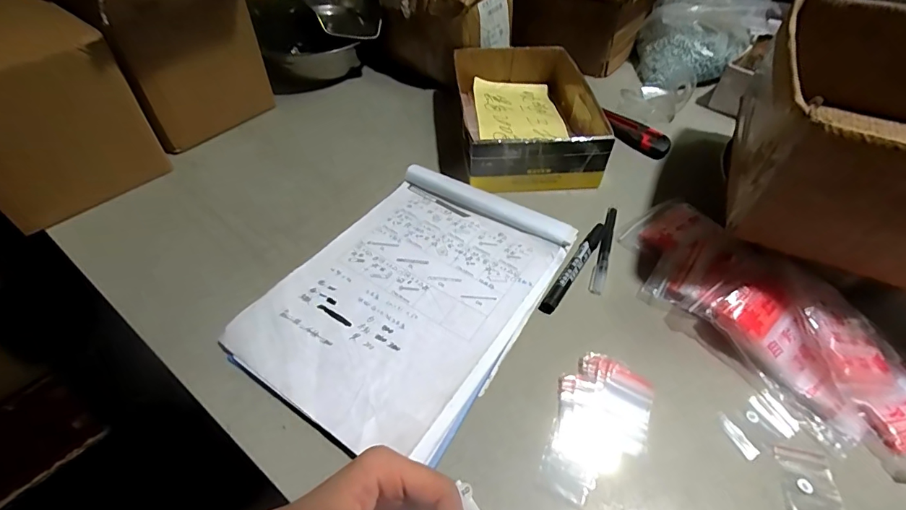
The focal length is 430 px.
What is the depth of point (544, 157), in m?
0.568
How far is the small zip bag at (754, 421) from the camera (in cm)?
36.1
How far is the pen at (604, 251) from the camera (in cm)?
49.4
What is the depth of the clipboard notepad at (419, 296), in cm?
44.3
